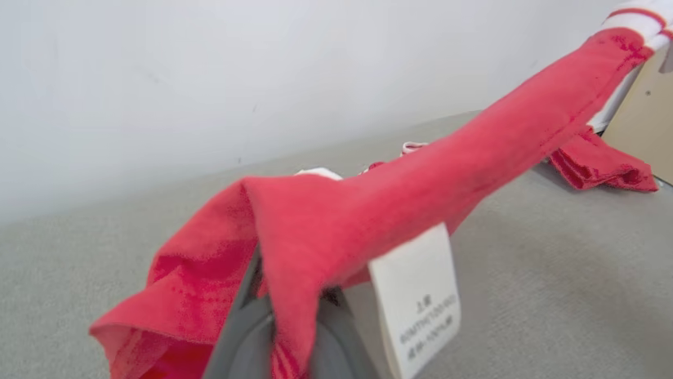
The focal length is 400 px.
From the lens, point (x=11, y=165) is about 479 mm away.
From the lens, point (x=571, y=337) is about 379 mm away.
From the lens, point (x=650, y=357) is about 377 mm away.
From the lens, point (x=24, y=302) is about 307 mm away.
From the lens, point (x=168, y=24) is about 503 mm away.
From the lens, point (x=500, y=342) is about 363 mm away.
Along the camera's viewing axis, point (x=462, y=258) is 430 mm out.
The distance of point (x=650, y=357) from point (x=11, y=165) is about 735 mm.
